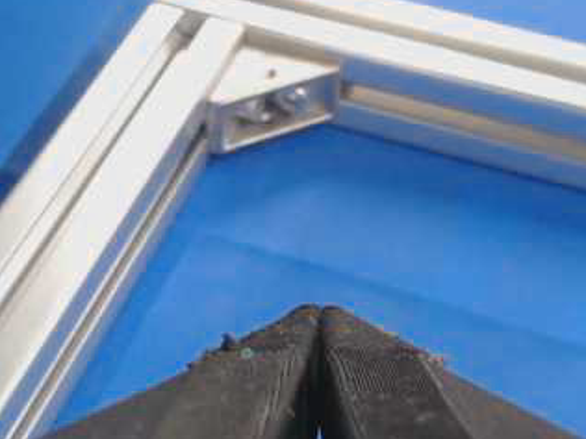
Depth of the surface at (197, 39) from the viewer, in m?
0.332 m
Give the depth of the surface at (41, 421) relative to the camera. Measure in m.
0.258 m
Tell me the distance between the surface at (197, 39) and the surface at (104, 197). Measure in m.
0.069 m
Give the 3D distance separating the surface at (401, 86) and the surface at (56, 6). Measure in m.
0.120 m
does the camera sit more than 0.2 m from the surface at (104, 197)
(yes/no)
Yes
